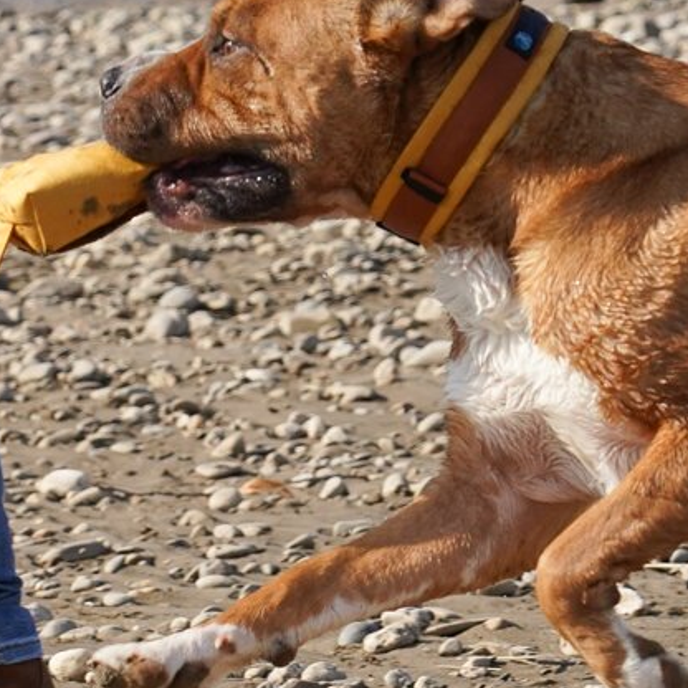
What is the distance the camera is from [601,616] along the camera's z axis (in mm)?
9777

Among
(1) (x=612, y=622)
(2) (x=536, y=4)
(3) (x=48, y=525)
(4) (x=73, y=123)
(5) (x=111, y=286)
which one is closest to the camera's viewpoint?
(1) (x=612, y=622)

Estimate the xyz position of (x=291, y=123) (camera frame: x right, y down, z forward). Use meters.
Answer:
(-0.10, -0.42, 10.14)

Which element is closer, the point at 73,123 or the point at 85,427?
the point at 85,427

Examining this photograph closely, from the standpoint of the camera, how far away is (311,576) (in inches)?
404

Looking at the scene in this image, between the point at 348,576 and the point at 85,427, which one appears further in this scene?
the point at 85,427

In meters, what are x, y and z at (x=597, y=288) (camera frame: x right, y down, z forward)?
(0.46, -0.10, 9.71)

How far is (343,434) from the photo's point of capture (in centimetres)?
1514

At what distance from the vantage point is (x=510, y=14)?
9968 millimetres

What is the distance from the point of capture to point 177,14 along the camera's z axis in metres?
31.1

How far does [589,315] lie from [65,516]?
457 centimetres

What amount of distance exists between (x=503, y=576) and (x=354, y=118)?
3.50ft

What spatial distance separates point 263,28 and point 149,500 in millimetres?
4220

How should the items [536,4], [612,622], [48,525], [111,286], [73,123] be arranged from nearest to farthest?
[612,622]
[48,525]
[111,286]
[73,123]
[536,4]

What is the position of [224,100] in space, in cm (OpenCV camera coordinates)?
(-23, -47, 1027)

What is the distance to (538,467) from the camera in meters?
10.3

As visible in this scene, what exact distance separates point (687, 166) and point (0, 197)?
54.0 inches

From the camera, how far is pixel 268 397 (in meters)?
15.9

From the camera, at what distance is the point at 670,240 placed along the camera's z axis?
9707 mm

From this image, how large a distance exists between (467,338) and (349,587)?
1.73 feet

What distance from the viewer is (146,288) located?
18.1m

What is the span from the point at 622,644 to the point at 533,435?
2.05ft

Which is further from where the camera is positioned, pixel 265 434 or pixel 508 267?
pixel 265 434
